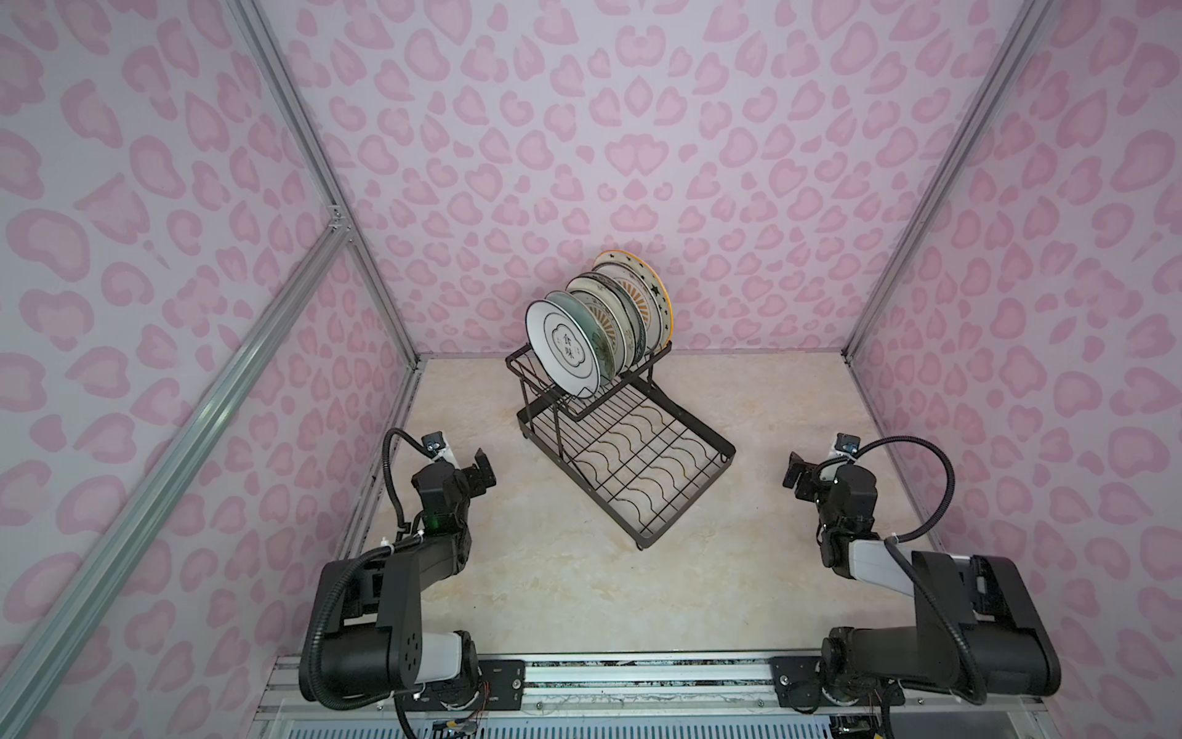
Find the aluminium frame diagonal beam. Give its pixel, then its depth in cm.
(149, 499), 53.7 cm
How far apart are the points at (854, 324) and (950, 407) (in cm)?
34.8
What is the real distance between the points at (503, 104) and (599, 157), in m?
0.19
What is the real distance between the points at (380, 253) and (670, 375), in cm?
73.9
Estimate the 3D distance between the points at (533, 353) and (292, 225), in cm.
48.3
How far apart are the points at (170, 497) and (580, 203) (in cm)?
81.1
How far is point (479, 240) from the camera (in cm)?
101.6
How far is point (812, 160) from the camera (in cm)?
89.3
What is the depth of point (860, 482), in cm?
70.5
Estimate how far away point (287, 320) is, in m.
0.76
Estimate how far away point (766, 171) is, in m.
0.91
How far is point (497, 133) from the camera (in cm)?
85.6
